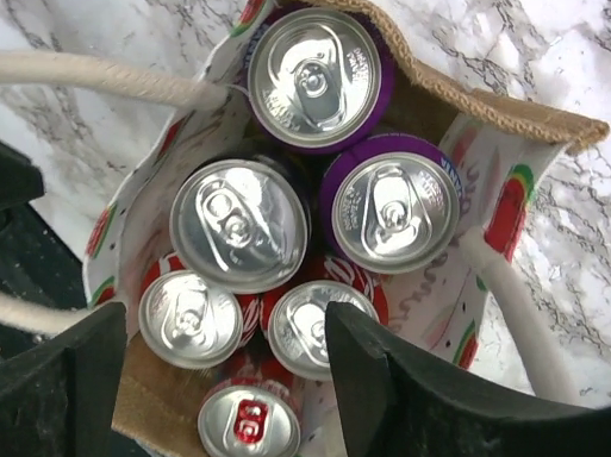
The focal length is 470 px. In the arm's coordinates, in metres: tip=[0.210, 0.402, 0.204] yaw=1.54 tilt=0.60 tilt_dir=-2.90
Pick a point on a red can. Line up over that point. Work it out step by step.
Red can: at (249, 424)
Going straight down, the gripper lands at: (246, 267)
Gap right in the image: about -0.001 m
Gap up in the image: about -0.087 m
Image right, in the arm's axes = (cos(yaw), sin(yaw)) = (cos(1.54), sin(1.54)) = (0.031, 1.000)
Image up, in the arm's axes = (-sin(yaw), cos(yaw)) = (-1.000, 0.031)
Move = gap right * image right + gap up * image up = -0.001 * (0.031, 1.000) + (-0.087) * (-1.000, 0.031) = (0.087, -0.004) m
Target = tip + move = (0.210, 0.402) + (0.087, -0.004) = (0.297, 0.398) m
Distance to move = sqrt(0.087^2 + (-0.004)^2) = 0.087 m
Lined up to begin with (within 0.02 m)? 0.087 >= 0.02, so no
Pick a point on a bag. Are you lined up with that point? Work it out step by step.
Bag: at (154, 400)
Going straight down, the gripper lands at: (246, 267)
Gap right in the image: about -0.052 m
Gap up in the image: about -0.085 m
Image right, in the arm's axes = (cos(yaw), sin(yaw)) = (cos(1.54), sin(1.54)) = (0.031, 1.000)
Image up, in the arm's axes = (-sin(yaw), cos(yaw)) = (-1.000, 0.031)
Move = gap right * image right + gap up * image up = -0.052 * (0.031, 1.000) + (-0.085) * (-1.000, 0.031) = (0.083, -0.055) m
Target = tip + move = (0.210, 0.402) + (0.083, -0.055) = (0.293, 0.347) m
Distance to move = sqrt(0.083^2 + (-0.055)^2) = 0.100 m
Lined up (within 0.02 m)? 0.100 >= 0.02, so no
